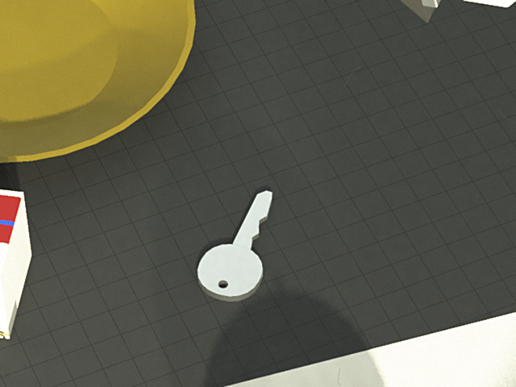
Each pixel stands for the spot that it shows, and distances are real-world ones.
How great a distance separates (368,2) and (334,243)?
13.3 cm

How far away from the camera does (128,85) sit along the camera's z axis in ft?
3.12

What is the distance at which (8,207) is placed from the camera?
87.2cm

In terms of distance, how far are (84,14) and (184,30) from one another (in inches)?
2.13

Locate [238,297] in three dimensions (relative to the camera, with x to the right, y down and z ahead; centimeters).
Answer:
(-0.8, 4.0, 89.4)

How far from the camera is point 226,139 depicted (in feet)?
3.11

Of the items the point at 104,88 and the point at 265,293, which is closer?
the point at 265,293

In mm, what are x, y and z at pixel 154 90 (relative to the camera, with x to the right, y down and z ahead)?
(-42, -42, 936)

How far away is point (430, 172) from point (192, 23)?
4.64 inches

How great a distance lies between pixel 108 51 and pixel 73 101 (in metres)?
0.03

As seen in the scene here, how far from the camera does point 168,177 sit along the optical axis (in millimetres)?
934

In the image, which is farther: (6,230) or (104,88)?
(104,88)

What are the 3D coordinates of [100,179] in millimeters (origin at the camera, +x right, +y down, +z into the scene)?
(-64, -6, 934)

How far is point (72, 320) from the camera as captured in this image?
890 millimetres

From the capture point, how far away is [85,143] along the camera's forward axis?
0.92m

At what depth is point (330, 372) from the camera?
874 millimetres

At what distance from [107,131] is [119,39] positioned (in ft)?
0.23

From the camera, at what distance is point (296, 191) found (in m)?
0.93

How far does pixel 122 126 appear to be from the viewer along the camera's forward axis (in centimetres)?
92.1

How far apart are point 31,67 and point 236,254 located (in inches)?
5.17
